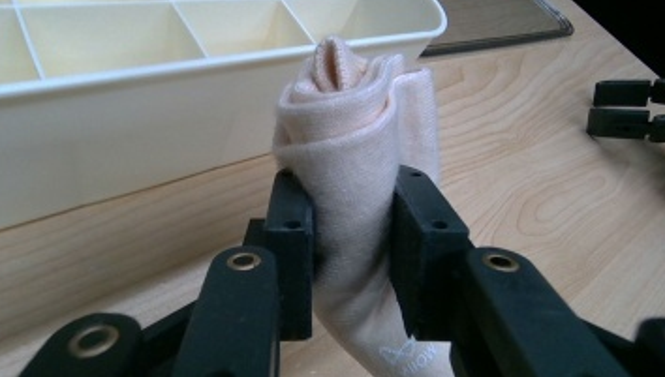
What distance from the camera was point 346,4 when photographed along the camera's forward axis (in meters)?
0.236

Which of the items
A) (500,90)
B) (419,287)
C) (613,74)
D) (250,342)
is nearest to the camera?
(250,342)

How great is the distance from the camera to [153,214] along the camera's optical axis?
170 millimetres

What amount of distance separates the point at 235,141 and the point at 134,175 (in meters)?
0.044

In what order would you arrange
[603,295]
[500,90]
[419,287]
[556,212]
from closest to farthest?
[419,287] → [603,295] → [556,212] → [500,90]

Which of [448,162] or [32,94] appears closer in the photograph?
[32,94]

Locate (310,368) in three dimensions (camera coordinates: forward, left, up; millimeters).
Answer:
(164, 9, -72)

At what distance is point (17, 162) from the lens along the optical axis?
0.113 m

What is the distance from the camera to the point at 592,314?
0.243 metres

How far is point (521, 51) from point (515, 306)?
0.403m

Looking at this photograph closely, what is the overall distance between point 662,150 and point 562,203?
0.192 metres

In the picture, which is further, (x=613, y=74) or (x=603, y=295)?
(x=613, y=74)

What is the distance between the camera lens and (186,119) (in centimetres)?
14.0

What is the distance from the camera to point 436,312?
0.079 metres

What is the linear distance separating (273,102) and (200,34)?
66mm

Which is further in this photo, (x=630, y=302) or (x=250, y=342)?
(x=630, y=302)

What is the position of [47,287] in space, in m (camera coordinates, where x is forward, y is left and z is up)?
(0.141, 0.102, -0.036)

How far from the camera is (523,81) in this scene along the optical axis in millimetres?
367

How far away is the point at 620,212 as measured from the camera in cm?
31.3

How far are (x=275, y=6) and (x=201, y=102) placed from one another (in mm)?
96

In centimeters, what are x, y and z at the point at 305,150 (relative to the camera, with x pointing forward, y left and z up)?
(8.4, 0.6, 0.8)

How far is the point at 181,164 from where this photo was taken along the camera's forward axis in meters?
0.167

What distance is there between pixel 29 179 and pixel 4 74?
6.4 cm
